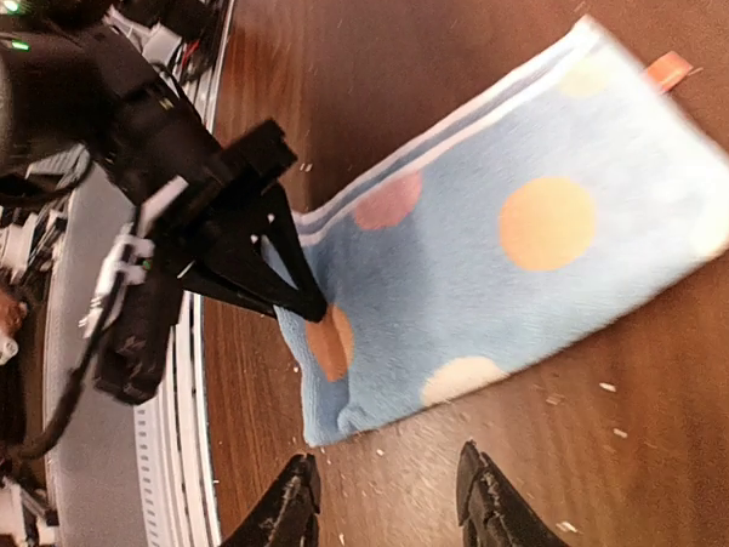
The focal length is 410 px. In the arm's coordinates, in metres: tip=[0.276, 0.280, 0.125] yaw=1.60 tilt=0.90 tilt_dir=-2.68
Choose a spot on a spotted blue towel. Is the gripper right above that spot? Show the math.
Spotted blue towel: at (565, 195)
Going straight down, the gripper lands at: (490, 437)
Error right in the picture ≈ 0.051 m
Error up in the picture ≈ 0.104 m
Picture right, in the arm's axes = (cos(yaw), sin(yaw)) = (cos(1.60), sin(1.60)) = (-0.029, 1.000)
Picture up, in the arm's axes = (-sin(yaw), cos(yaw)) = (-1.000, -0.029)
Move = error right * picture right + error up * picture up = 0.051 * (-0.029, 1.000) + 0.104 * (-1.000, -0.029) = (-0.105, 0.048) m
New position = tip + move = (0.276, 0.280) + (-0.105, 0.048) = (0.171, 0.328) m
Length of the move = sqrt((-0.105)^2 + 0.048^2) = 0.115 m
Lined up (within 0.02 m)? 0.115 >= 0.02, so no
